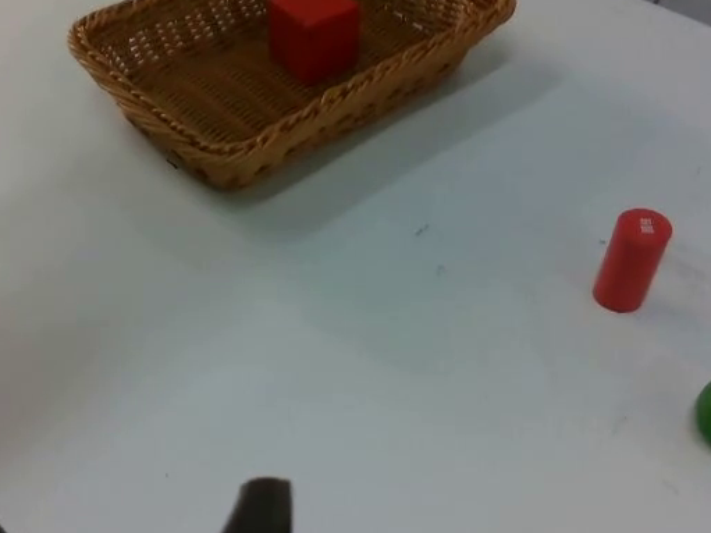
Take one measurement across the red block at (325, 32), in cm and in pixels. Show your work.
True span ≈ 6.6 cm
Endpoints: (269, 32), (358, 32)
Span in the image = 358 − 269 = 89 px
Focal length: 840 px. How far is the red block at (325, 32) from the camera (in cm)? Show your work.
Distance from the camera = focal length × true span / span in the image = 840 × 6.6 / 89 = 62.3 cm
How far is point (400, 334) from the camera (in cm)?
49.9
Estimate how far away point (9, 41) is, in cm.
71.8
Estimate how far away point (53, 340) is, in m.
0.503
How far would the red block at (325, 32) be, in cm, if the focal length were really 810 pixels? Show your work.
Distance from the camera = focal length × true span / span in the image = 810 × 6.6 / 89 = 60.1 cm
